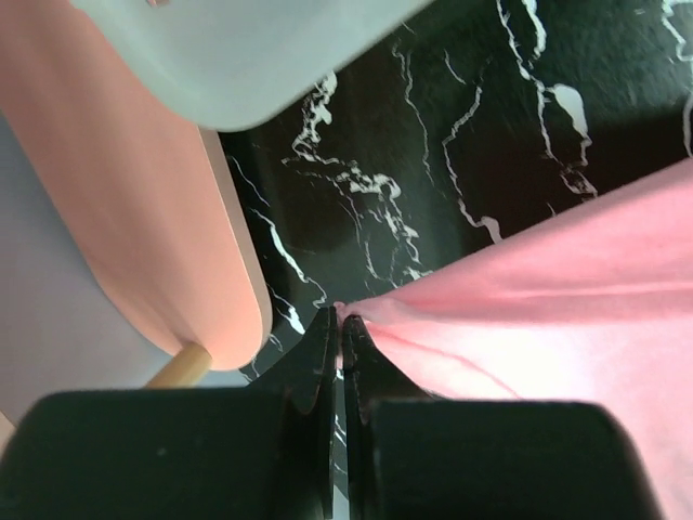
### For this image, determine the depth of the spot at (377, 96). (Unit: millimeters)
The camera is 220 millimeters from the spot at (377, 96).

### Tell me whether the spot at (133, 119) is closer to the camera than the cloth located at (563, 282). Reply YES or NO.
NO

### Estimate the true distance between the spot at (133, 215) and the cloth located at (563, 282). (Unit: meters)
Looks like 0.283 meters.

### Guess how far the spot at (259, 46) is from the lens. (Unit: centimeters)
13.2 centimeters from the camera.

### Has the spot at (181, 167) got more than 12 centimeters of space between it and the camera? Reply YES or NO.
YES

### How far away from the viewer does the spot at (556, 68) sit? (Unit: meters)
About 0.182 meters from the camera.

